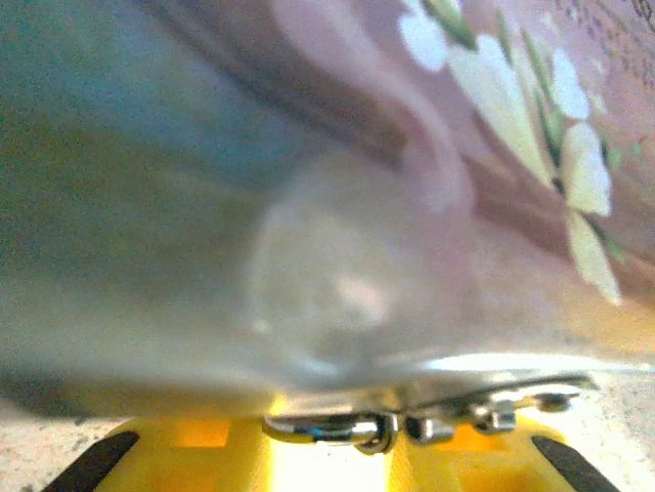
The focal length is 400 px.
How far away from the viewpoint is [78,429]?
85 mm

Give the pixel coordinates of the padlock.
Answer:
[353, 428]

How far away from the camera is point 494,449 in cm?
5.9

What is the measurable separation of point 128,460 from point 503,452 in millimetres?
54

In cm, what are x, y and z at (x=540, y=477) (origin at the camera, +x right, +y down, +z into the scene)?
(2.8, 3.0, 5.2)

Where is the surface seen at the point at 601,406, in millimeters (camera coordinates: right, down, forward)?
(153, 90, 220)

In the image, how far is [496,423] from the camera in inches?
2.52

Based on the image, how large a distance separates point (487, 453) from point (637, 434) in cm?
25.6

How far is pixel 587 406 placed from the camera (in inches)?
8.34

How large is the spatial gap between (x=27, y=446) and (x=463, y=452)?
0.085m

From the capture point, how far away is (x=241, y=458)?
56 mm

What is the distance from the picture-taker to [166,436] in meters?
0.063

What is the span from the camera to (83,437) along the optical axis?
0.086 meters

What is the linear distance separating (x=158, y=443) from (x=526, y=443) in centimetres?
5.6

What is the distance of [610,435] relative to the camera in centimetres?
21.9
